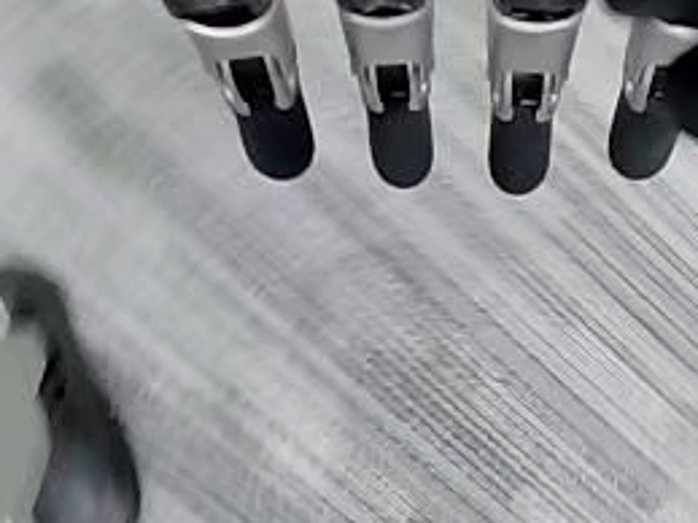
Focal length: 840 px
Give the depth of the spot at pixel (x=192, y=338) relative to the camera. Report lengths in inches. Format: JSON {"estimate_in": 22.3}
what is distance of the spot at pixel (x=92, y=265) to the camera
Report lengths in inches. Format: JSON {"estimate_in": 22.2}
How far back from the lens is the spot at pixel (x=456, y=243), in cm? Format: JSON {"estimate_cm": 56.6}
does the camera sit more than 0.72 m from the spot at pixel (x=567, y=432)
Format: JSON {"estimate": false}
